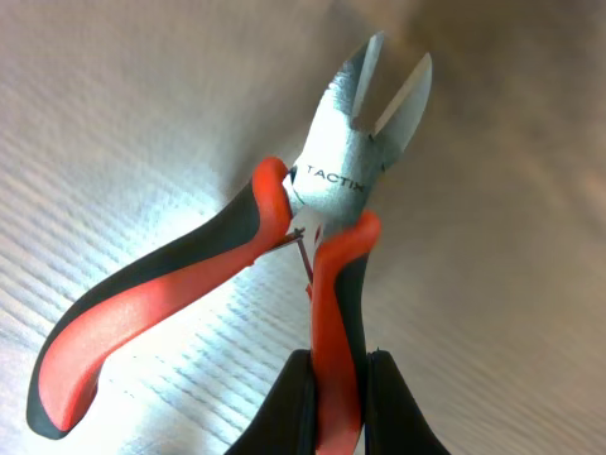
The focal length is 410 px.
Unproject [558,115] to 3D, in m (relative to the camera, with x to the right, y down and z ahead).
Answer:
(0.105, -0.046, 0.158)

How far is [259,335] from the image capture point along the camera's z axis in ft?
0.60

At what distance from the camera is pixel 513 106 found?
0.518ft

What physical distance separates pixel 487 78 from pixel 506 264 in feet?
0.26

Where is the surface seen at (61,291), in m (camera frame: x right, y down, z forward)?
(-0.099, 0.026, 0.180)

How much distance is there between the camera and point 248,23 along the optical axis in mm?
154

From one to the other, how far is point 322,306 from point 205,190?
9.7 cm

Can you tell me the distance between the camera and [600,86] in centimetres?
15.5

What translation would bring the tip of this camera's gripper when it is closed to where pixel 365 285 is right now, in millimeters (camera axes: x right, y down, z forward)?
(18, -9, 82)

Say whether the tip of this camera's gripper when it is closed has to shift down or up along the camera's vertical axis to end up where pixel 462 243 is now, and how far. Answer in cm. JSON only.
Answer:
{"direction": "up", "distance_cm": 2.7}

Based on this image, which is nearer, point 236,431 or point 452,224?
point 452,224

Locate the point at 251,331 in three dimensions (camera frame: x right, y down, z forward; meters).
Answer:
(-0.022, 0.046, 0.183)

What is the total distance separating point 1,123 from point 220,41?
8.8 centimetres

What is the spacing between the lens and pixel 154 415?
0.19 metres

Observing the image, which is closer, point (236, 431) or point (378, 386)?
point (378, 386)

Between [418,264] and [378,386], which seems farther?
[418,264]

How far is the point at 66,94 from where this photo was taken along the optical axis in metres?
0.16

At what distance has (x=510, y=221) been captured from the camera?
0.553 feet

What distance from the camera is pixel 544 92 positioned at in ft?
0.51

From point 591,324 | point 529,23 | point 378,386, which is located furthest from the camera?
point 591,324

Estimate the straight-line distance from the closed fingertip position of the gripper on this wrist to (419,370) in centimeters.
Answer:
10.7

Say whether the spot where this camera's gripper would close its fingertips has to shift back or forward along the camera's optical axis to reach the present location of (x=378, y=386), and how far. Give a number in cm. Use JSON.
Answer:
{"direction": "back", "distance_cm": 2.1}

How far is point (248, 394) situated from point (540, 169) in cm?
16.3

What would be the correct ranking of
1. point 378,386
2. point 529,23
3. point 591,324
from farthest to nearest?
1. point 591,324
2. point 529,23
3. point 378,386

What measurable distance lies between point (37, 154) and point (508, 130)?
7.31 inches

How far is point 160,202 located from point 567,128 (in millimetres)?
169

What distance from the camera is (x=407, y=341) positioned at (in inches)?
7.20
